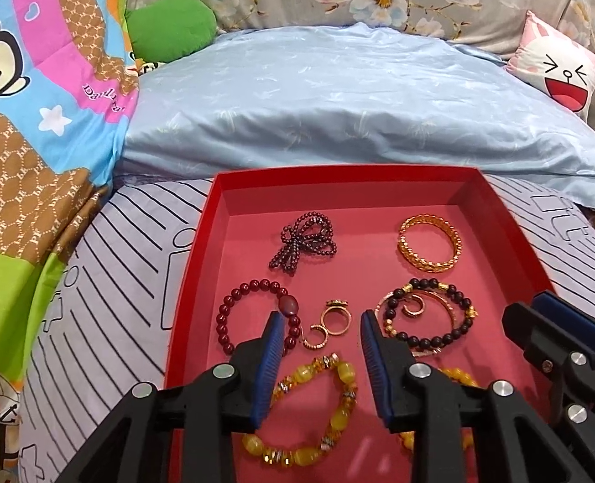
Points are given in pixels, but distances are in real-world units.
<question>Judging from the image, how far is point column 173, row 251 from point column 174, row 281?</question>
<answer>Estimated: 3.4 cm.</answer>
<question>If you measured straight from point column 552, row 146 to point column 472, row 198 with a ruler, what would you get?</question>
<answer>Roughly 33.1 cm in a straight line.</answer>
<question>Need the closer of point column 552, row 146 and point column 520, row 289 to the camera.</question>
<answer>The closer one is point column 520, row 289.</answer>
<question>What is the distance between point column 390, row 88 and point column 520, row 289, measured point to point?</question>
<answer>Roughly 37.5 cm.</answer>
<question>Determine whether point column 173, row 251 is positioned farther from the camera than point column 491, row 274. Answer yes or no.</question>
<answer>yes</answer>
<question>Which is farther from the spot the photo was taken from, point column 174, row 281 or point column 390, row 88?</question>
<answer>point column 390, row 88</answer>
<question>Point column 472, row 198 — depth?</question>
<answer>22.8 cm, roughly.</answer>
